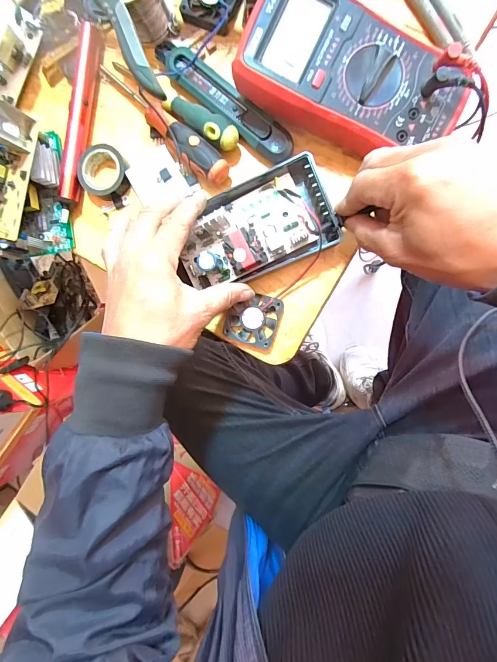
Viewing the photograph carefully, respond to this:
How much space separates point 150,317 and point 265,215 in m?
0.149

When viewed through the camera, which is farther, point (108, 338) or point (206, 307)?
point (206, 307)

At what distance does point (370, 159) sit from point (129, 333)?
8.43 inches

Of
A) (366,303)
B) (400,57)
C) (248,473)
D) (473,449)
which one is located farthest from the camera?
(366,303)

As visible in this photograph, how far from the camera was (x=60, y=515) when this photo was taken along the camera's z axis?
8.96 inches

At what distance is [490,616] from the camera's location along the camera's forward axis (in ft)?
0.633

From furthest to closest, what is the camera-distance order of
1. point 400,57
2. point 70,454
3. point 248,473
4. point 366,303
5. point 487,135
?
point 487,135 > point 366,303 > point 248,473 > point 400,57 > point 70,454

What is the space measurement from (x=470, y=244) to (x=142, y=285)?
21.7 centimetres

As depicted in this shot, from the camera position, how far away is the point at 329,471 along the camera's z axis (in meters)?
0.429

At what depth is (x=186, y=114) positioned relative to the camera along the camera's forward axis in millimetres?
320

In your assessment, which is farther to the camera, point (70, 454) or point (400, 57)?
point (400, 57)

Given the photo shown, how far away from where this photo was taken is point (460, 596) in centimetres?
20.0

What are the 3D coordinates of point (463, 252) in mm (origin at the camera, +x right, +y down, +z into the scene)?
(130, -48, 206)

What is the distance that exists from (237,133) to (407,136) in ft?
0.475

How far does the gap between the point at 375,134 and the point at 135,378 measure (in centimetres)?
26.8

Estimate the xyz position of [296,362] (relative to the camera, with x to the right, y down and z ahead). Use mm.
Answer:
(98, 64, 694)

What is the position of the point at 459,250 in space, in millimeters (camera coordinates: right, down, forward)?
(128, -49, 207)

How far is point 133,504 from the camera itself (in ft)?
0.773

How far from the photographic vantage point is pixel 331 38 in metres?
0.263

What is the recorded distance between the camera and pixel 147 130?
0.342m

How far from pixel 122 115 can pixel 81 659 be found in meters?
0.455

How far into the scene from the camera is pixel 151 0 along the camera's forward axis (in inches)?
12.15

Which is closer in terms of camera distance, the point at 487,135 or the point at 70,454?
the point at 70,454
